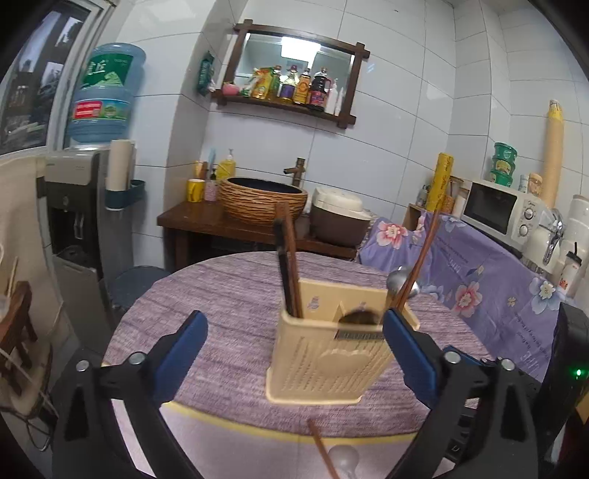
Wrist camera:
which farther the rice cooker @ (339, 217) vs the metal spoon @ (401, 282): the rice cooker
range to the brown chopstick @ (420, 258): 230 millimeters
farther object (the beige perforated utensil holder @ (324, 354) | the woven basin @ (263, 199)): the woven basin
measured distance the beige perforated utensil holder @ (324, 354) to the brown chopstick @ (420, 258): 149 millimeters
